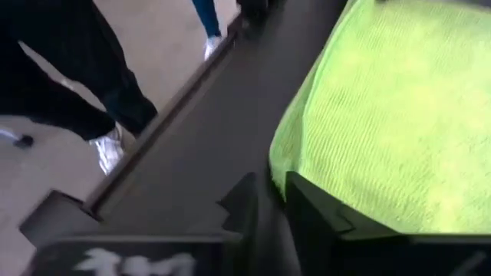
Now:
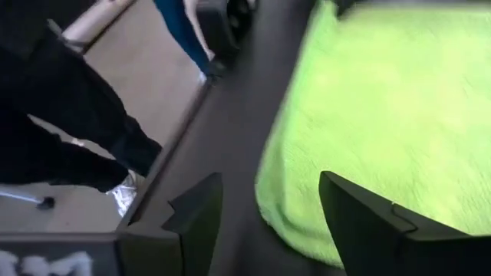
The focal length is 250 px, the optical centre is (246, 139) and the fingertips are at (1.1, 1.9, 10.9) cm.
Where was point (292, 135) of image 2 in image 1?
[313, 109]
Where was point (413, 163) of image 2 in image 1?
[425, 156]
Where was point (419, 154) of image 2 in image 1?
[432, 149]
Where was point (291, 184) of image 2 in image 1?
[306, 155]
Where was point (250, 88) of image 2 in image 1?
[275, 53]
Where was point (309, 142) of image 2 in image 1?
[329, 119]
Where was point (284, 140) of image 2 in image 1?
[304, 113]
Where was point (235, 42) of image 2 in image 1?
[268, 2]
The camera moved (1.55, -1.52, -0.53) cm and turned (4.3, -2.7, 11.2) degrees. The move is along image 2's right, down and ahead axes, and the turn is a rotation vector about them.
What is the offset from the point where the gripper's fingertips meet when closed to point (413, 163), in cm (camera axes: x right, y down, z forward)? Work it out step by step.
In image 1: (425, 156)
Lens distortion: small
Corrected for the turn = (425, 156) rotated by (-4.3, 2.7, -11.2) degrees = (446, 138)
Shift in x = 446 − 413 = 33 px
Pixels from centre = 446 − 246 = 200 px
Depth = (focal length × move right − pixels from centre × move ahead) / shift = (250 × 1.55 − 200 × (-0.53)) / 33 = (387.5 − (-106)) / 33 = 493.5 / 33 = 15.0 cm
Right of the camera = (x − centre x) × depth / focal length = (413 − 246) × 15.0 / 250 = 10.0 cm
Down from the camera = (y − centre y) × depth / focal length = (163 − 139) × 15.0 / 250 = 1.4 cm
From the fingertips = (right, down, depth) − fingertips = (10.0, 1.4, 15.0) − (1.1, 1.9, 10.9) = (8.9, -0.5, 4.1) cm
Between the fingers? no
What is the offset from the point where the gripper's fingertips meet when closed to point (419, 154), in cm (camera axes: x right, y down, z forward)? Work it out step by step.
In image 1: (432, 149)
Lens distortion: small
Corrected for the turn = (432, 149) rotated by (-4.3, 2.7, -11.2) degrees = (451, 129)
Shift in x = 451 − 419 = 32 px
Pixels from centre = 451 − 246 = 205 px
Depth = (focal length × move right − pixels from centre × move ahead) / shift = (250 × 1.55 − 205 × (-0.53)) / 32 = (387.5 − (-108.65)) / 32 = 496.15 / 32 = 15.5 cm
Right of the camera ≈ 10.9 cm
Down from the camera ≈ 0.9 cm
From the fingertips = (right, down, depth) − fingertips = (10.9, 0.9, 15.5) − (1.1, 1.9, 10.9) = (9.8, -1.0, 4.6) cm
Between the fingers? no
